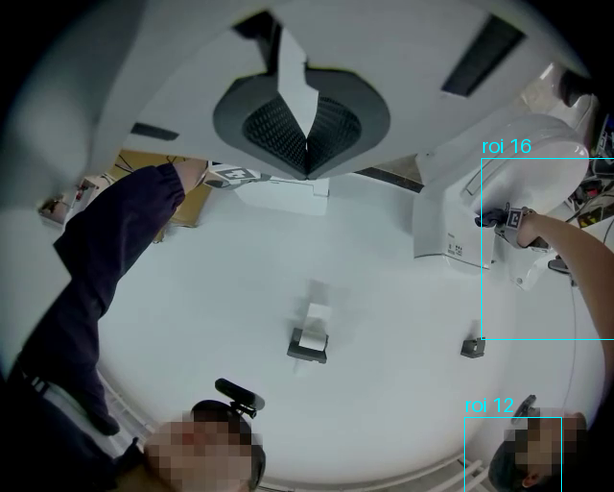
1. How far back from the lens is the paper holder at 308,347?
Somewhere near 0.514 m.
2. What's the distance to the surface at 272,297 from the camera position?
0.652 m, roughly.
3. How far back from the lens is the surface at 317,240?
About 0.712 m.
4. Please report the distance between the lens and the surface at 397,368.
I'd say 0.553 m.
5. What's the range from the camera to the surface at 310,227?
The camera is 0.728 m from the surface at 310,227.
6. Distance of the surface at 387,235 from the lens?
About 0.717 m from the camera.
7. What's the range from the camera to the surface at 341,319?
0.625 m, roughly.
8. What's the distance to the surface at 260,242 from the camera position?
Approximately 0.712 m.
